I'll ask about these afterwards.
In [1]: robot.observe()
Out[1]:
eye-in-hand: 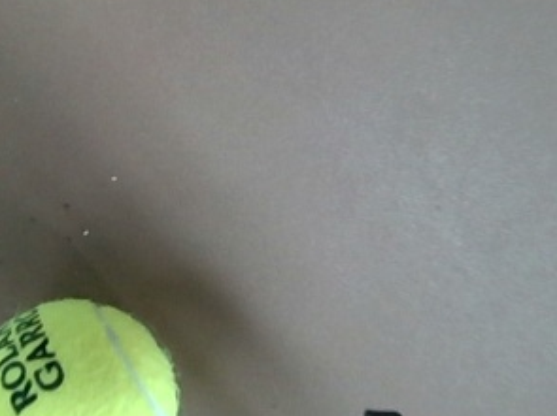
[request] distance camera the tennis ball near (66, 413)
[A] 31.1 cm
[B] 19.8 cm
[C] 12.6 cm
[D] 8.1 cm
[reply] B
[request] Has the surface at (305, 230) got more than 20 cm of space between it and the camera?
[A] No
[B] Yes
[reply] B
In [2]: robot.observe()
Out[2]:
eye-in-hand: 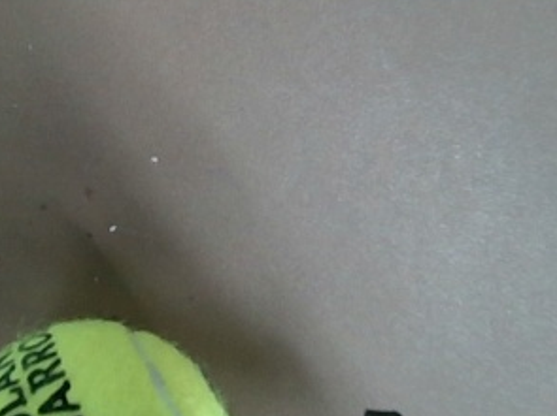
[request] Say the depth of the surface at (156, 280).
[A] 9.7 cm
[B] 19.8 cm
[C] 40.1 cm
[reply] B
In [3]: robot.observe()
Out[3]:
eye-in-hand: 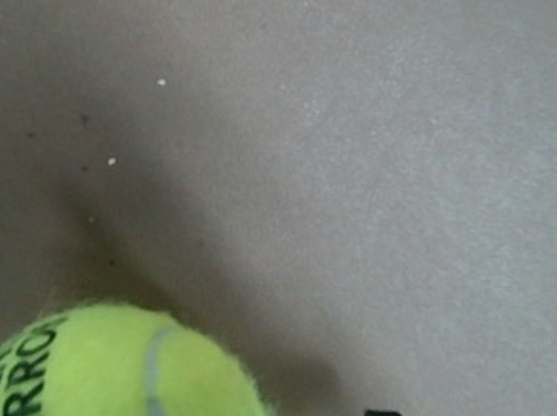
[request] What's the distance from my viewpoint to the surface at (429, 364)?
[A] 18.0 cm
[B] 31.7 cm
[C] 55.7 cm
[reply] A
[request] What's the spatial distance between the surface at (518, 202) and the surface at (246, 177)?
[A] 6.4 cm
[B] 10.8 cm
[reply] A
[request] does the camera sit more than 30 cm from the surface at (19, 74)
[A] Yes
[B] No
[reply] B
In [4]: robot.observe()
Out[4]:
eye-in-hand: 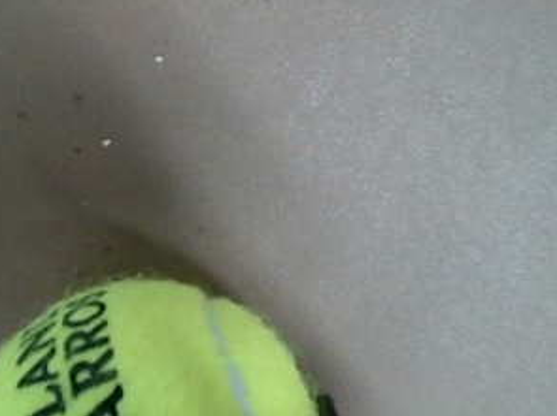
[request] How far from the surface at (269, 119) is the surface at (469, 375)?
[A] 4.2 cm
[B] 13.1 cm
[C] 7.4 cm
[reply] C
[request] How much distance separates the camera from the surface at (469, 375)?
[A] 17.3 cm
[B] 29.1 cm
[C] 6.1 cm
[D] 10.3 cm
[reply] A
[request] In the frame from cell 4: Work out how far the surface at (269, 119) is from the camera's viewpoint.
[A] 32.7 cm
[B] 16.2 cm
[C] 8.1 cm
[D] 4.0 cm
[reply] B
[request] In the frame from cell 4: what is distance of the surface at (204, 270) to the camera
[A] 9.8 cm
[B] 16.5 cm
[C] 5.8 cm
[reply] B
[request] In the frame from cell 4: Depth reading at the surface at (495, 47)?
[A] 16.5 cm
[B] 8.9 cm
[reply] A
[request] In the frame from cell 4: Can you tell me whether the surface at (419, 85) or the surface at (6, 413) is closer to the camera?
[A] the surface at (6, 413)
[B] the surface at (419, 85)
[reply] A
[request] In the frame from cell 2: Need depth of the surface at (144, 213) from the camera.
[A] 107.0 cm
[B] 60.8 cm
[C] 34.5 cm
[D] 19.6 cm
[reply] D
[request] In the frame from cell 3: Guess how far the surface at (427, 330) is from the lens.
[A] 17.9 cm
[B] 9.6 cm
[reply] A
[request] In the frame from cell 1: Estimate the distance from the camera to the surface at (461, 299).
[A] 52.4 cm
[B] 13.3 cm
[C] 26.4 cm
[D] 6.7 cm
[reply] C
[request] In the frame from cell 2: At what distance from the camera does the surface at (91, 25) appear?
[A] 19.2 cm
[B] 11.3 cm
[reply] A
